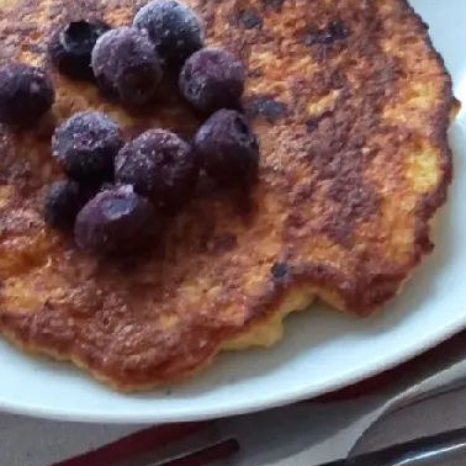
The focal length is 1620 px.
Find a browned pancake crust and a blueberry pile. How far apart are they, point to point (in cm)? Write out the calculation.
Browned pancake crust: at (223, 244), depth ≈ 40.6 cm
Blueberry pile: at (151, 159), depth ≈ 40.0 cm
Difference across the image ≈ 2.8 cm
Depth difference = 40.6 - 40.0 = 0.6 cm
Total distance = sqrt(difference across the image^2 + depth difference^2) = sqrt(2.8^2 + 0.6^2) = 2.9 cm
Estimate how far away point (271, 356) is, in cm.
39.5
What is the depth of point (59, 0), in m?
0.46
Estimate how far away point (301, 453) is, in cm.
38.3
